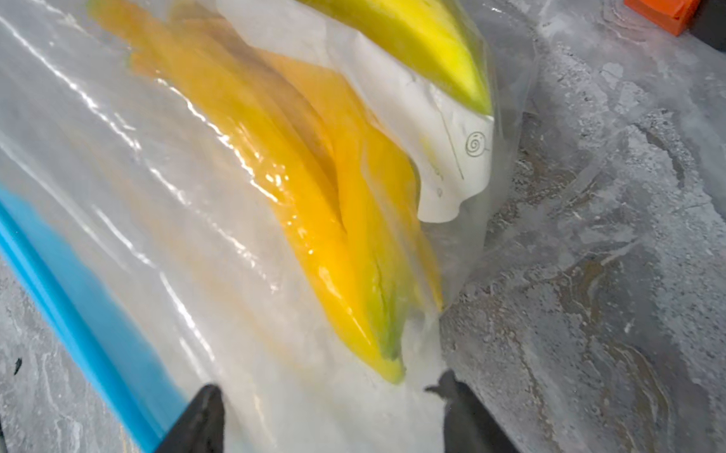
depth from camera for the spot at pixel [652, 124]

Roughly 0.246 m from the viewpoint.

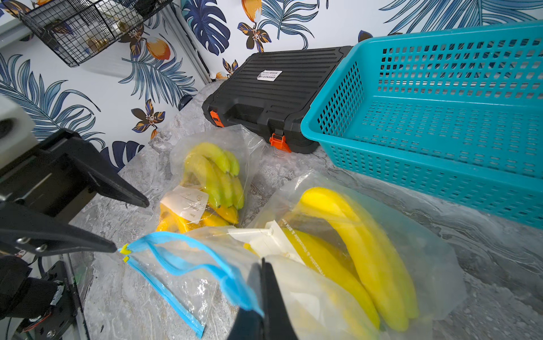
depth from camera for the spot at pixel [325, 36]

Roughly 0.480 m from the viewpoint.

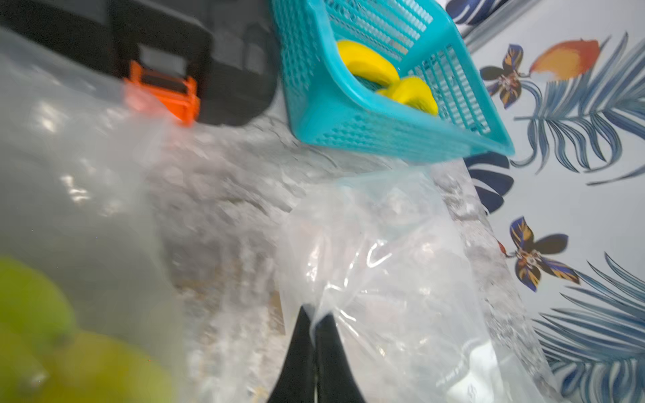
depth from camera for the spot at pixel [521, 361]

Roughly 0.368 m from the viewpoint.

